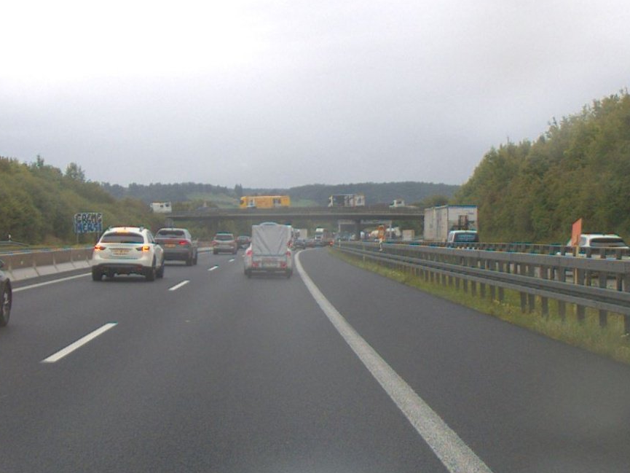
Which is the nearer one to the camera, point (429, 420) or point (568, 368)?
point (429, 420)

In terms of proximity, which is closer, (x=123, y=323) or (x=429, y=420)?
(x=429, y=420)

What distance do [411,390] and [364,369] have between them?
1.78m

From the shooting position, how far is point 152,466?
25.6ft

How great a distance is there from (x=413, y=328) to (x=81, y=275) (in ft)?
73.3

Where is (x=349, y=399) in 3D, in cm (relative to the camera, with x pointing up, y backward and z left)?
(-145, -1104, -32)

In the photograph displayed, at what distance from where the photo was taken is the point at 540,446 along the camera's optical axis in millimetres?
8770

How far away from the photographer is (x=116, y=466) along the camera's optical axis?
25.7 ft

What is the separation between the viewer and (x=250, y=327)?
19.5m

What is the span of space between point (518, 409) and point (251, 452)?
321 centimetres

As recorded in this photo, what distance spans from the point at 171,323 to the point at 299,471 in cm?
1262

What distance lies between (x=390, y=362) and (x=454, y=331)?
493 centimetres

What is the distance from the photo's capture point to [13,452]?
8230 millimetres

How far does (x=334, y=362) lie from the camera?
14.4 meters

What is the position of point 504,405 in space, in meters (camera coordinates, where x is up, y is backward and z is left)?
(-1.47, -10.76, -1.73)

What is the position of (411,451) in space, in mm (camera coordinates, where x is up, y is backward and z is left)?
(-1439, -8296, -678)

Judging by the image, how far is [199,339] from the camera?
56.6ft

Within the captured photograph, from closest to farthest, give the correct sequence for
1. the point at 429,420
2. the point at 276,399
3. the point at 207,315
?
the point at 429,420
the point at 276,399
the point at 207,315

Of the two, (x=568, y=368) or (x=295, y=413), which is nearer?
(x=295, y=413)

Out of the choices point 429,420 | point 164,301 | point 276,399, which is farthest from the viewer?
point 164,301

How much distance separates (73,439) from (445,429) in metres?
2.91

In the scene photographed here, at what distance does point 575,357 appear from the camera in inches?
604

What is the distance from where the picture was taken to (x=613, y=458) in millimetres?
8233
